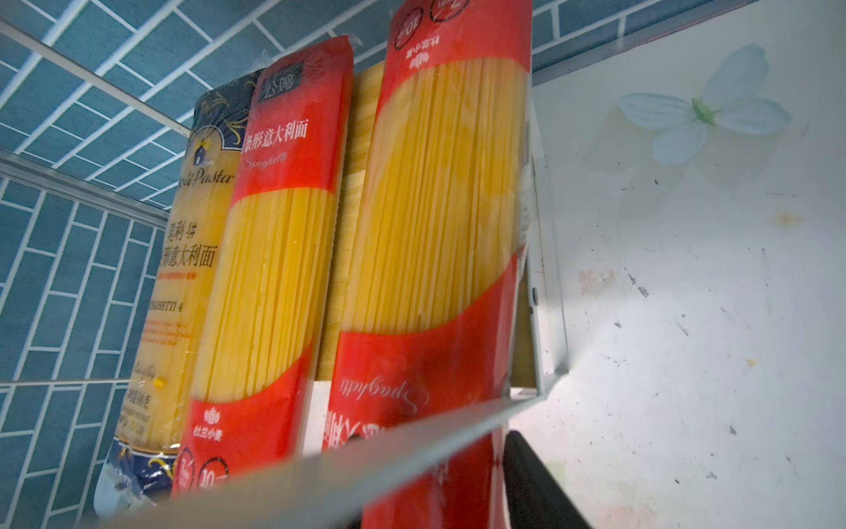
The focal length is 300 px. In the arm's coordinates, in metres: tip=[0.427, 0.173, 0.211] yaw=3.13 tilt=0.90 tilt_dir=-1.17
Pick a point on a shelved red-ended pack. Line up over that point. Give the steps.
Shelved red-ended pack: at (427, 324)
Where the gripper would land: (528, 407)
Offset right in the picture ≈ -0.002 m
Offset up in the picture ≈ 0.038 m
Picture right, in the arm's axes = (cos(yaw), sin(yaw)) = (cos(3.13), sin(3.13)) = (-1.000, 0.012)
Picture up, in the arm's axes = (-sin(yaw), cos(yaw)) = (-0.012, -1.000)
Move = offset right · picture right + offset up · picture up = -0.002 · (-1.000, 0.012) + 0.038 · (-0.012, -1.000) = (0.002, -0.038) m
Goal = tip + move = (0.427, 0.173) + (0.002, -0.038) = (0.429, 0.135) m
Distance to move = √(0.002² + (-0.038)²) = 0.038 m
Lined up already (within 0.02 m)? 0.038 ≥ 0.02, so no
